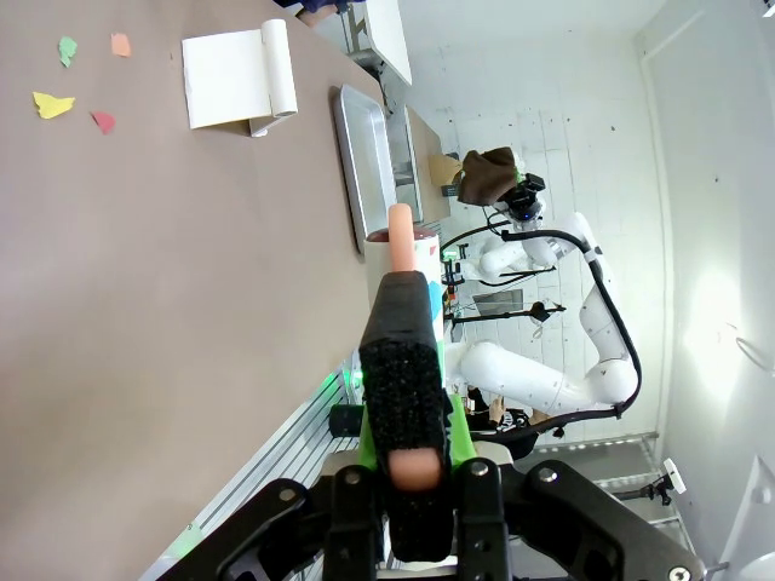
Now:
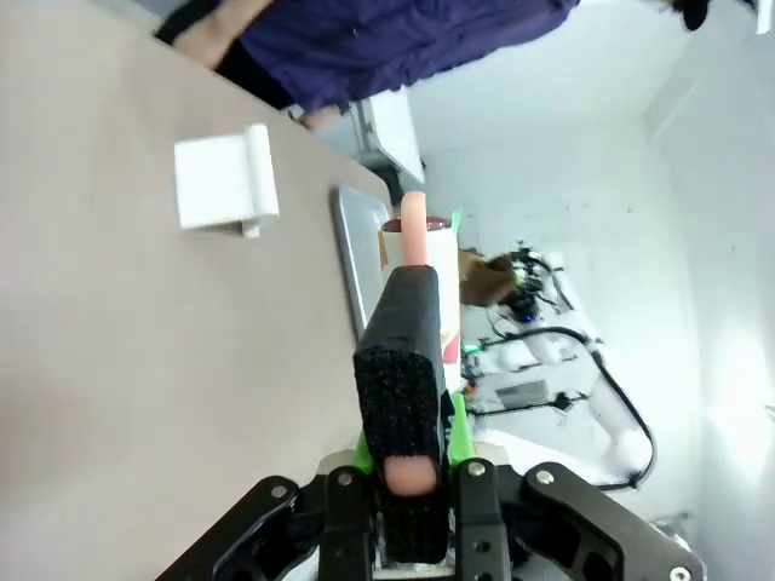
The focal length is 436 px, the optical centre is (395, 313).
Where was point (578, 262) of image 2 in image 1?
[559, 174]
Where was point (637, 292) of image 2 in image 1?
[617, 209]
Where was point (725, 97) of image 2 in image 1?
[725, 34]
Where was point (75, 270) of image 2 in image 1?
[83, 179]
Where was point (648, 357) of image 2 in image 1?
[624, 275]
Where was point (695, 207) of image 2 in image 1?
[683, 134]
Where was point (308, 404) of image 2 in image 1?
[314, 311]
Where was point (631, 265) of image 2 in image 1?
[613, 183]
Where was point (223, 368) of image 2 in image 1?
[236, 276]
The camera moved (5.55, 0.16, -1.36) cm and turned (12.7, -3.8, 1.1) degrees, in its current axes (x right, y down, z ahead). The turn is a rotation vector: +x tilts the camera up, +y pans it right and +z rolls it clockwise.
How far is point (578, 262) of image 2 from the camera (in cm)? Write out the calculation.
In image 1: (559, 174)
Lens distortion: too large to triangulate
Estimated depth: about 385.0 cm
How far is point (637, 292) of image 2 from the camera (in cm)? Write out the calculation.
In image 1: (617, 209)
Lens distortion: too large to triangulate
Estimated depth: about 361.6 cm
